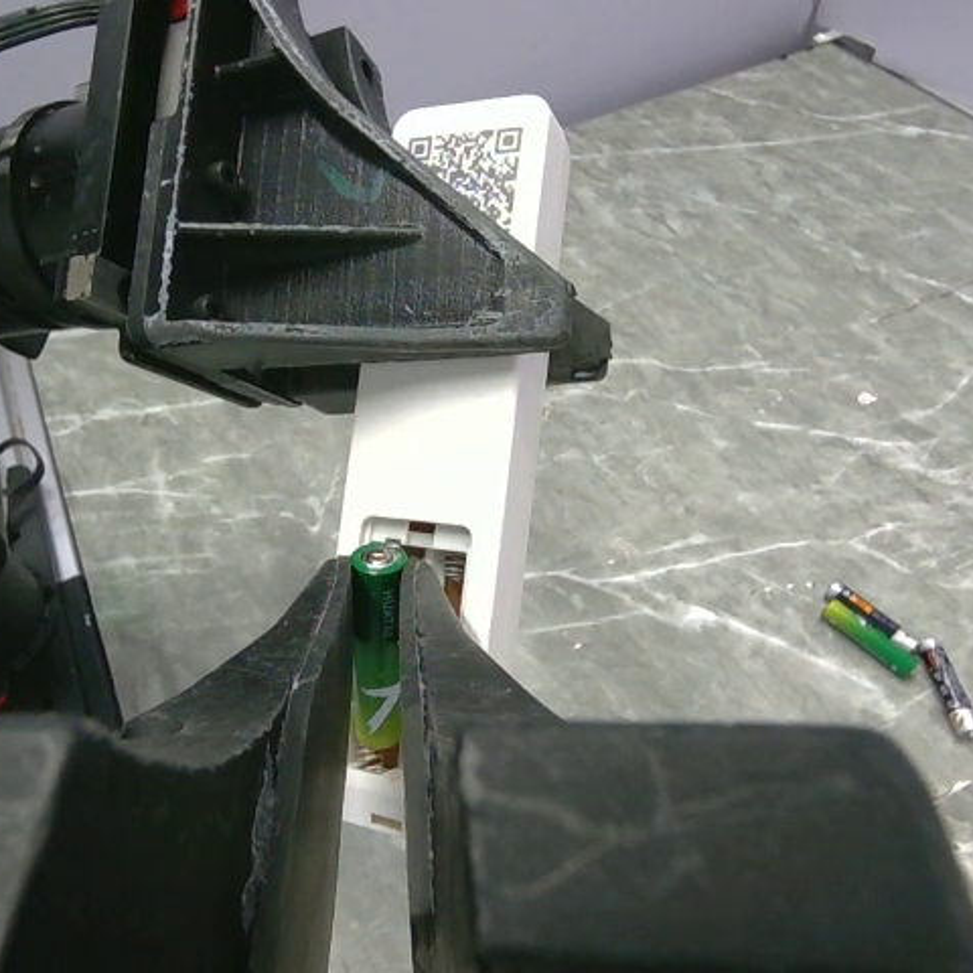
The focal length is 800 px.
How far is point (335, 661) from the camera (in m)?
0.11
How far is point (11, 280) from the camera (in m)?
0.21
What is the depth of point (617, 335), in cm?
49.3
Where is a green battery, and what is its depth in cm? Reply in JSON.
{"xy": [376, 653], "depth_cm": 14.6}
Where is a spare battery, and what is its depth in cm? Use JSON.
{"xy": [870, 631], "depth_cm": 35.9}
